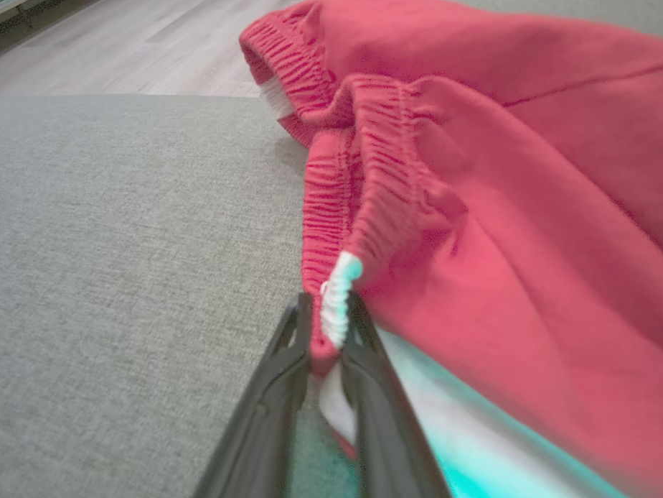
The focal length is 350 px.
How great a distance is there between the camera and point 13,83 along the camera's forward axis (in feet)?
4.448

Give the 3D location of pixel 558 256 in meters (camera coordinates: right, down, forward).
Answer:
(0.067, 0.002, 0.106)

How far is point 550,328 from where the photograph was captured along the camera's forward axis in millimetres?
97

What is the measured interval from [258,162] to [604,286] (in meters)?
0.142

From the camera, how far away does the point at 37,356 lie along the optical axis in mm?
108

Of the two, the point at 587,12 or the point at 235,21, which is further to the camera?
the point at 235,21

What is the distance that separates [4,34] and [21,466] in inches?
104.20

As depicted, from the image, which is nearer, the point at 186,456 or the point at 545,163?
the point at 186,456

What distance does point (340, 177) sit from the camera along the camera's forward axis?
0.392 feet

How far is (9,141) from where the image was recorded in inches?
8.83

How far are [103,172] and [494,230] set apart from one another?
0.604ft

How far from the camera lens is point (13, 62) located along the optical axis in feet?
4.969

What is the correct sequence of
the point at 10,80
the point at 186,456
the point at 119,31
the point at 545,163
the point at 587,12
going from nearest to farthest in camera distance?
the point at 186,456 → the point at 545,163 → the point at 587,12 → the point at 10,80 → the point at 119,31

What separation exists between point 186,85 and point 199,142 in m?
1.113

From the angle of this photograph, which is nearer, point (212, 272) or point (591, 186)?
point (591, 186)

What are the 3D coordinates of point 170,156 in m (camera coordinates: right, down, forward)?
(-0.084, -0.048, 0.185)

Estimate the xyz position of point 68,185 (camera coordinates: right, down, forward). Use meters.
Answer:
(-0.133, -0.032, 0.175)

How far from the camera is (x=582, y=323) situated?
9.8 cm

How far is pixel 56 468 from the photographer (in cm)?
8.5

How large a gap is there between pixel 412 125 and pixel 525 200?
42 mm

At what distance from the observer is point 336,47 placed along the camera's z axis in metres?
0.135

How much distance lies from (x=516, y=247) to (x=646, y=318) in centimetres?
3.8

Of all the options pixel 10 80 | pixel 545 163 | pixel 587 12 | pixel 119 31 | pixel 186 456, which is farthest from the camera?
pixel 119 31
